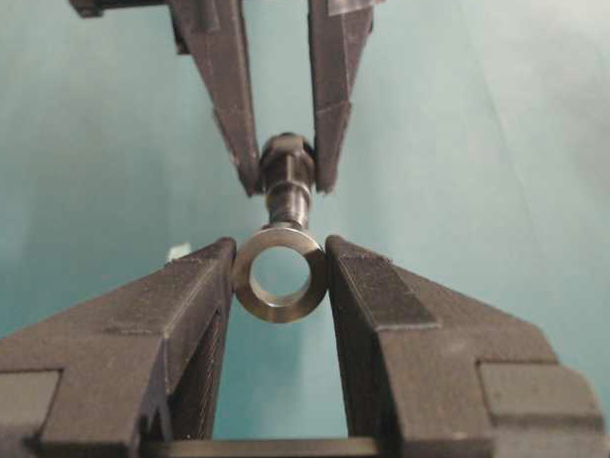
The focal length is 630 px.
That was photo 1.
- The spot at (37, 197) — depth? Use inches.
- 11.2 in.
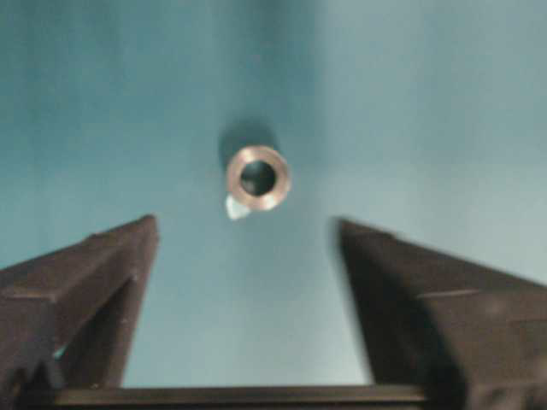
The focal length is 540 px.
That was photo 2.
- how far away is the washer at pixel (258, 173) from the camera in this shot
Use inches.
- 8.1 in.
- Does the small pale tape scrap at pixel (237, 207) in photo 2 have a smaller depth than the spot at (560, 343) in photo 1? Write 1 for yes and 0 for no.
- 1
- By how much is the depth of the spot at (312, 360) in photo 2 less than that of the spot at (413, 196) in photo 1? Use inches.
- 3.4 in.
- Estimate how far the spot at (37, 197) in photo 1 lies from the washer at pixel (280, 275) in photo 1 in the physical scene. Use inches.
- 4.6 in.
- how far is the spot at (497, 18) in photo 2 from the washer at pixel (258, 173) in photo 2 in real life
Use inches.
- 4.2 in.
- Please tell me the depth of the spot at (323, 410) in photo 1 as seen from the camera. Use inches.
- 9.4 in.
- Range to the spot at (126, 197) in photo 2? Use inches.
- 8.1 in.
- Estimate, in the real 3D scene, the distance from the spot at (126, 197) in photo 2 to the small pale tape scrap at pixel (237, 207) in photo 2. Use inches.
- 1.7 in.
